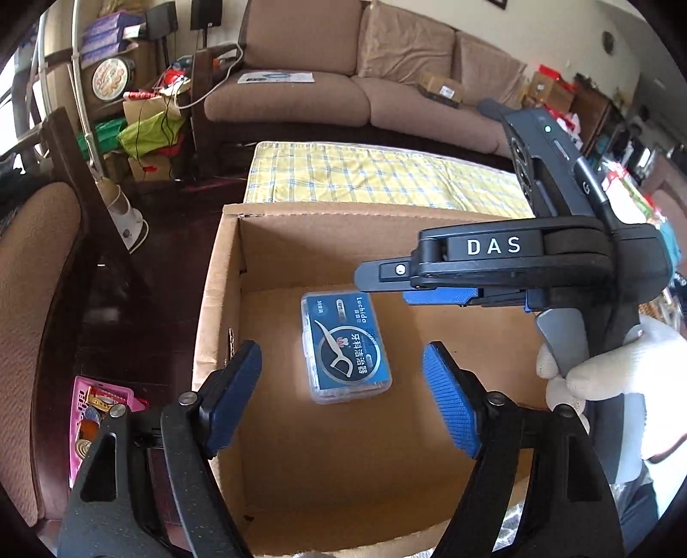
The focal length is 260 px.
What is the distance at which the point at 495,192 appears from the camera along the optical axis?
1.586 feet

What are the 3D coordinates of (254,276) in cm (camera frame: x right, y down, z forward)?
(-7.9, 0.0, 23.1)

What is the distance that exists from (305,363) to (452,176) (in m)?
0.454

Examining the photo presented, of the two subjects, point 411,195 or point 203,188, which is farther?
point 203,188

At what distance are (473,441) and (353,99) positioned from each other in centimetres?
104.1

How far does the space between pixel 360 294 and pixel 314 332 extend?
5.4 centimetres

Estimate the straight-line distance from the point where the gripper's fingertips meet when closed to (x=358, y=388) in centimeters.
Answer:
6.7

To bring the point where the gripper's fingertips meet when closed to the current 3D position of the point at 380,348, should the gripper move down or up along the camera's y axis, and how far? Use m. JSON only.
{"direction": "down", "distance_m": 0.021}

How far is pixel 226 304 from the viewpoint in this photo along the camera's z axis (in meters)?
0.152

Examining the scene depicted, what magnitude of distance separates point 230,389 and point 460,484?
21.2cm

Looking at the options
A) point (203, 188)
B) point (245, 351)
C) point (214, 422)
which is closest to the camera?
point (214, 422)

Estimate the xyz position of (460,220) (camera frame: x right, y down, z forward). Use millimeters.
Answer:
(111, -53, 227)

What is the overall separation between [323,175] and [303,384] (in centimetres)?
31.1

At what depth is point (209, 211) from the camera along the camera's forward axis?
3.106 ft

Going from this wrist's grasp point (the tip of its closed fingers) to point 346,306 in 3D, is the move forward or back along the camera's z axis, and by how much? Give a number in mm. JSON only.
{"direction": "forward", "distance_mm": 86}

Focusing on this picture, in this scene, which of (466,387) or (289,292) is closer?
(466,387)

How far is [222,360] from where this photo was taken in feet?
0.429

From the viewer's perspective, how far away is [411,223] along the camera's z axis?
220 millimetres

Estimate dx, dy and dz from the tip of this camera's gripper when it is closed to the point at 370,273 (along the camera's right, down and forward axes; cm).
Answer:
(1.8, -3.7, 2.9)

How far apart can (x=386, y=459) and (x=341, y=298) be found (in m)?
0.141

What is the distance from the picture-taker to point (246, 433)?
0.169m

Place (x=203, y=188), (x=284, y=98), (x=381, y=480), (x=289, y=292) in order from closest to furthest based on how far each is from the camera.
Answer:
(x=381, y=480) < (x=289, y=292) < (x=284, y=98) < (x=203, y=188)

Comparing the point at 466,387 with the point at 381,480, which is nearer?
the point at 466,387

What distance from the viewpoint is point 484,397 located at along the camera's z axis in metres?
0.072

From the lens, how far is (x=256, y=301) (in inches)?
9.47

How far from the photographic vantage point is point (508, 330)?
26.2 cm

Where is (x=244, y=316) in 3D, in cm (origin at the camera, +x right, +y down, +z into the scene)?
(-8.9, 3.7, 22.9)
